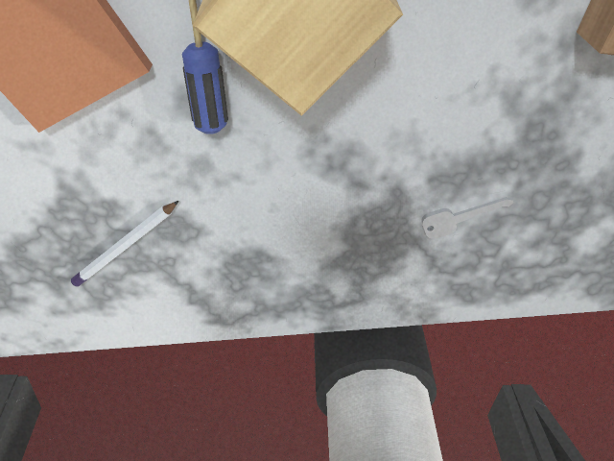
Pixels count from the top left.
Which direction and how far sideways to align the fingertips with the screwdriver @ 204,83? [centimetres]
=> 3.4 centimetres left
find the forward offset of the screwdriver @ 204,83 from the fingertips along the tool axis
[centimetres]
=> 16.9 centimetres
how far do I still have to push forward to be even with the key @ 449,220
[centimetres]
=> 17.9 centimetres
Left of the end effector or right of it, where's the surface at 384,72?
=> Right
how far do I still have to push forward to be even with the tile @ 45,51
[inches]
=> 7.0 inches
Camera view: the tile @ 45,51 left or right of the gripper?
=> Left
